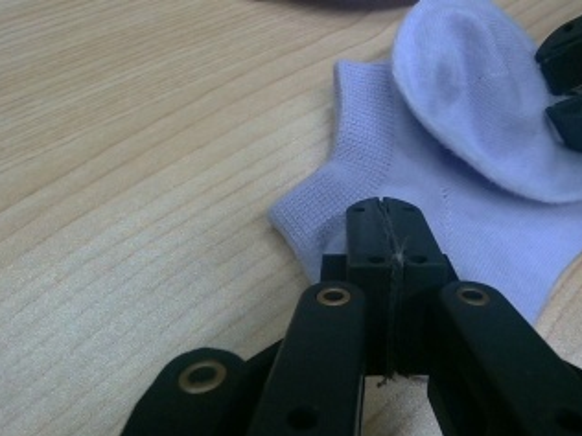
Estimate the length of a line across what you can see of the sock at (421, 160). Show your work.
Real size ~ 8.3 cm
Endpoints: (335, 75), (549, 288)
Apparent size = sqrt((549 - 335)**2 + (288 - 75)**2) = 302 px
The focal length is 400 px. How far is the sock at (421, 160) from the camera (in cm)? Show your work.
Depth = focal length * real size / apparent size = 400 * 8.3 / 302 = 11.0 cm
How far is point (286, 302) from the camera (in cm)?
10.5
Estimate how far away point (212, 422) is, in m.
0.049
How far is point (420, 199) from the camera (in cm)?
10.4
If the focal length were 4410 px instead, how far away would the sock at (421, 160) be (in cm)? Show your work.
Depth = focal length * real size / apparent size = 4410 * 8.3 / 302 = 121.2 cm
